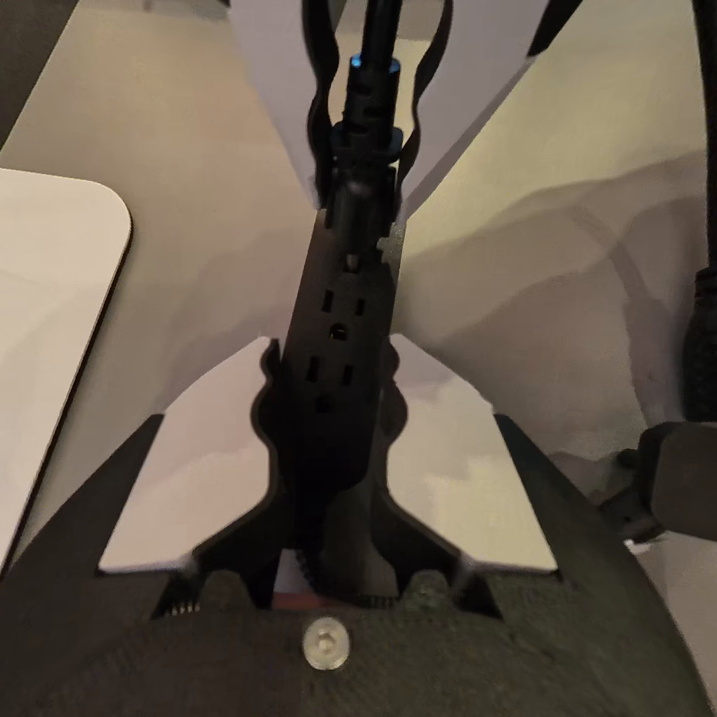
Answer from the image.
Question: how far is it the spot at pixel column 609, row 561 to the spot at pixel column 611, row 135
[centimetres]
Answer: Roughly 23.8 cm in a straight line.

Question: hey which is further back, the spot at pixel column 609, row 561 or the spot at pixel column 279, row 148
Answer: It would be the spot at pixel column 279, row 148.

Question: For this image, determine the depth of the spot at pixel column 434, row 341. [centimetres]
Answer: Somewhere near 17.6 cm.

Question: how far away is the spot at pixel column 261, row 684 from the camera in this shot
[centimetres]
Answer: It's 4.3 cm away.

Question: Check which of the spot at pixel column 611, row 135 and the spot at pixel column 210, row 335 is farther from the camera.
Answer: The spot at pixel column 611, row 135, it's more distant.

